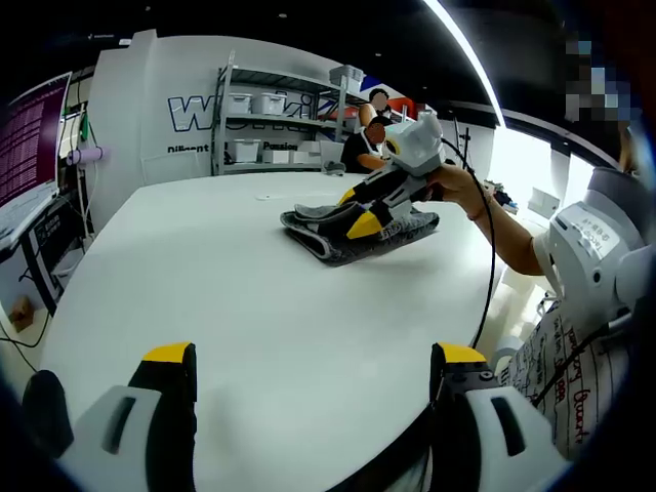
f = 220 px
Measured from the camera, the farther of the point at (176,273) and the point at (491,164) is the point at (491,164).
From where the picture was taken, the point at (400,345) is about 17.6 centimetres away.
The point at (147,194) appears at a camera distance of 62.9 centimetres.
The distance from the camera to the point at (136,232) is 32.7 centimetres.
